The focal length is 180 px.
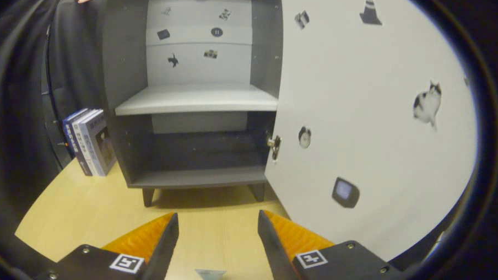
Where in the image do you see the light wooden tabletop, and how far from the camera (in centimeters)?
(81, 210), 32.1 centimeters

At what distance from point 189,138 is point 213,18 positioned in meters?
0.48

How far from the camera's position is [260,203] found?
0.49 meters

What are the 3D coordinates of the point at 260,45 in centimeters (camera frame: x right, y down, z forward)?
(4.5, -31.8, 46.6)

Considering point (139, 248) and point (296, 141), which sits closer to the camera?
point (139, 248)

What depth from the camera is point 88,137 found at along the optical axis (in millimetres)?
408

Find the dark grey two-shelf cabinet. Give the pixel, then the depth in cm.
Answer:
[125,50], 29.4 cm

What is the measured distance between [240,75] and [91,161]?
0.63 metres

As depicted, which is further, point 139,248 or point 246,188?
point 246,188

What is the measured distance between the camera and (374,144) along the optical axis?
15.9cm

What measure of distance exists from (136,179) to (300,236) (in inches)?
15.63

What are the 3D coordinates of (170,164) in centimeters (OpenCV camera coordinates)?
(-20.6, 7.2, 43.8)

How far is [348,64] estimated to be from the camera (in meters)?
0.17

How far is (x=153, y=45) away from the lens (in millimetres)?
449

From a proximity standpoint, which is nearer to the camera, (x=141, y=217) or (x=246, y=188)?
(x=141, y=217)

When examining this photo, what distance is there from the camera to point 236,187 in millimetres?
540

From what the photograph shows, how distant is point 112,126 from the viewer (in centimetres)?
27.1

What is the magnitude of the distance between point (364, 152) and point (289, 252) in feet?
0.48

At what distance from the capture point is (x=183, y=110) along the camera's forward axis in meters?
0.32
